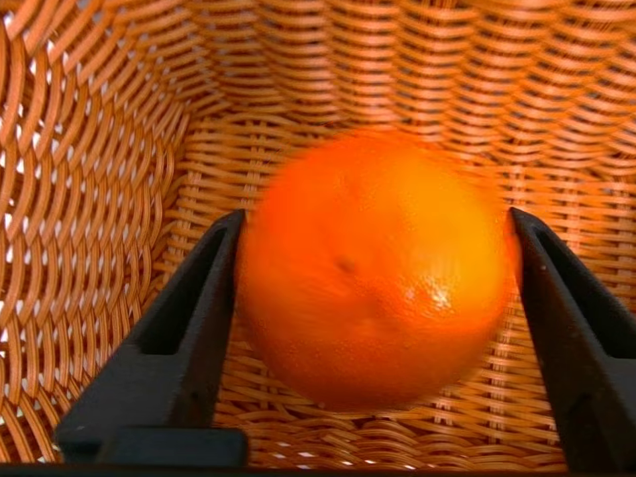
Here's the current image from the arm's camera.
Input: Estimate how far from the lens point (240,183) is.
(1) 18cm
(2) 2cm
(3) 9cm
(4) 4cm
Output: 1
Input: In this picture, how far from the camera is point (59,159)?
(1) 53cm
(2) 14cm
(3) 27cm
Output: 2
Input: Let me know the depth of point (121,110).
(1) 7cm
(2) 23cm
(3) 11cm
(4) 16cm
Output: 4
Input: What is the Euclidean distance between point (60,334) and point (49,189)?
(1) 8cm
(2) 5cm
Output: 2
